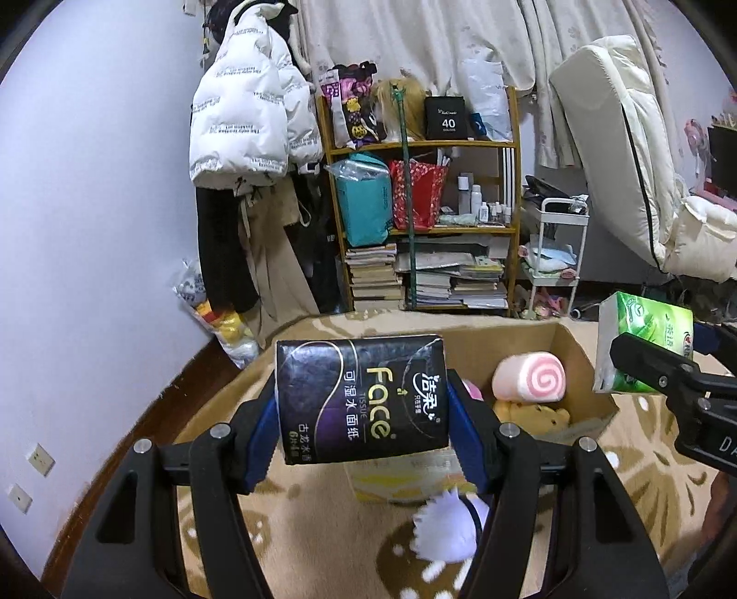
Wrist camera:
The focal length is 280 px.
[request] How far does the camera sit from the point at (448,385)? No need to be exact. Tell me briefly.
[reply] The point at (448,385) is at a depth of 0.10 m.
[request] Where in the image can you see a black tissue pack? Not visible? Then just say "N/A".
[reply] (362,398)
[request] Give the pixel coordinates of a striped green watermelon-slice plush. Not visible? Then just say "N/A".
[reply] N/A
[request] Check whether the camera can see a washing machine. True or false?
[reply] false
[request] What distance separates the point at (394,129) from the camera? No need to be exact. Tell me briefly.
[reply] Measured from the camera, the point at (394,129) is 0.89 m away.
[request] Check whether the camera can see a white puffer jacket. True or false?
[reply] true
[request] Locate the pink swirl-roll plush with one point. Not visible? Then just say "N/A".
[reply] (529,376)
